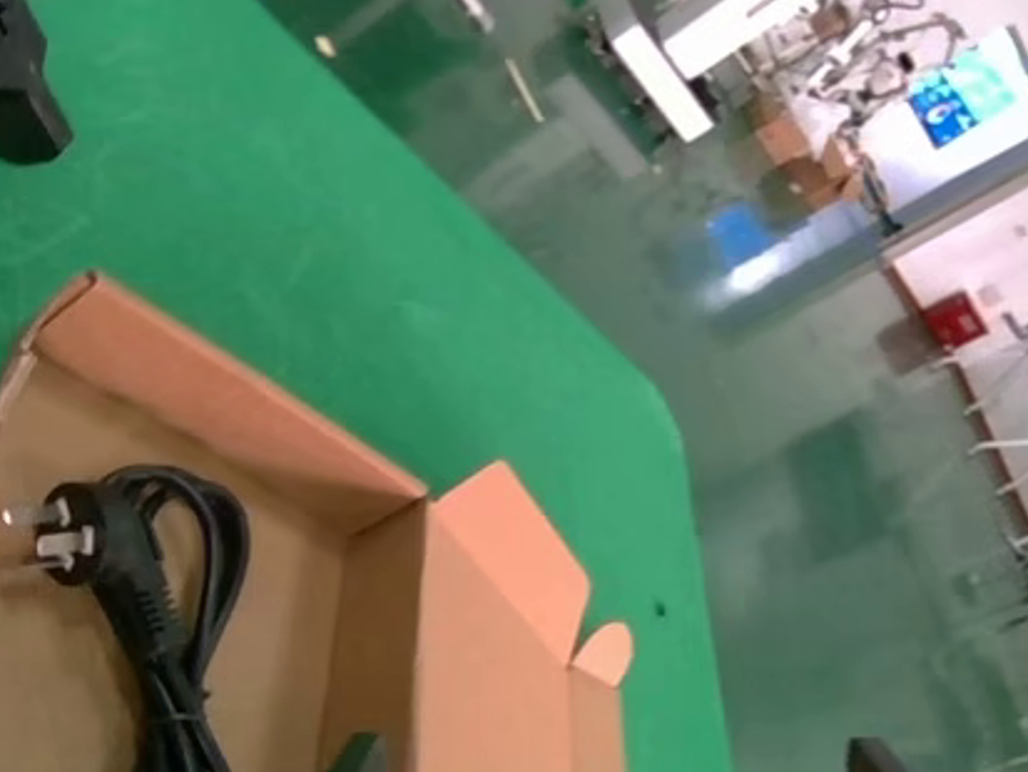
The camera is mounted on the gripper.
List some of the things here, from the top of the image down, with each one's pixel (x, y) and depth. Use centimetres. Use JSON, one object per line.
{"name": "blue display screen", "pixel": [971, 90], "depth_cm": 608.9}
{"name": "cardboard box", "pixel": [780, 135], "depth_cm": 588.6}
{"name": "cardboard box", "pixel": [832, 178], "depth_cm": 601.5}
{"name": "red box", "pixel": [954, 320], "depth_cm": 679.6}

